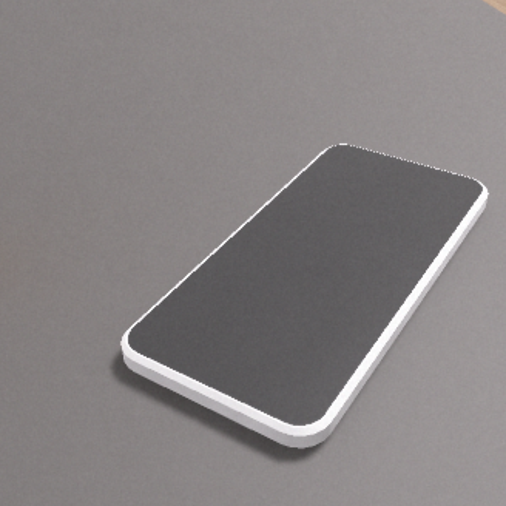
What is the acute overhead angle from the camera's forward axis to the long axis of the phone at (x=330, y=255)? 34°
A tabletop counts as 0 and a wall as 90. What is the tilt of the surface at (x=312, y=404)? 0°
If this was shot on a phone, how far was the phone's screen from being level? 53°
